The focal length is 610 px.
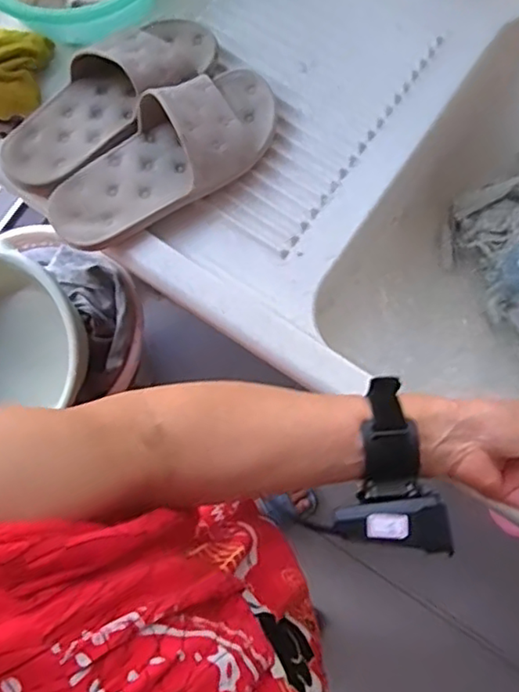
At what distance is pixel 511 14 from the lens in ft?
2.311

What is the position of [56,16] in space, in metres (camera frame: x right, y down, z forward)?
(-0.213, -0.347, 0.642)

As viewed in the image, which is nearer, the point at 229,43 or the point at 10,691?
the point at 10,691

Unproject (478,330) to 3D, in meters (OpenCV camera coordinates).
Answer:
(0.276, -0.019, 0.760)

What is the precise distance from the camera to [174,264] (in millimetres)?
622

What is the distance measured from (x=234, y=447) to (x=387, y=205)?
444 millimetres

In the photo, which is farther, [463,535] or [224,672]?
[463,535]

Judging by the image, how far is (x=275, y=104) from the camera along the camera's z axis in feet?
2.187

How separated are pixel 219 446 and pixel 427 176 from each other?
1.676ft

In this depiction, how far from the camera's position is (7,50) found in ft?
2.193

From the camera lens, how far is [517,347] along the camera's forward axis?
733 mm

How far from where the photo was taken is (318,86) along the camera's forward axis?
2.274 feet

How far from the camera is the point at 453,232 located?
2.499 ft

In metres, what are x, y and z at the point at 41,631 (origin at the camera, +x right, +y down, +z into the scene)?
(-0.073, 0.095, 0.209)

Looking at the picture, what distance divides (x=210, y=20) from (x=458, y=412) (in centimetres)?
57.2

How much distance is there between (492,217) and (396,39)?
0.794ft

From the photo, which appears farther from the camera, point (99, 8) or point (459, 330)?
point (459, 330)

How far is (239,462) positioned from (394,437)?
0.334ft

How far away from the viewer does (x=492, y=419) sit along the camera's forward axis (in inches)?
15.97

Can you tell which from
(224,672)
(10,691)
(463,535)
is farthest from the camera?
(463,535)

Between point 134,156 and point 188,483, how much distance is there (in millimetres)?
387

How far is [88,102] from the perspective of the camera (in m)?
0.659

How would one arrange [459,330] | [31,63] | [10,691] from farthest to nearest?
[459,330], [31,63], [10,691]
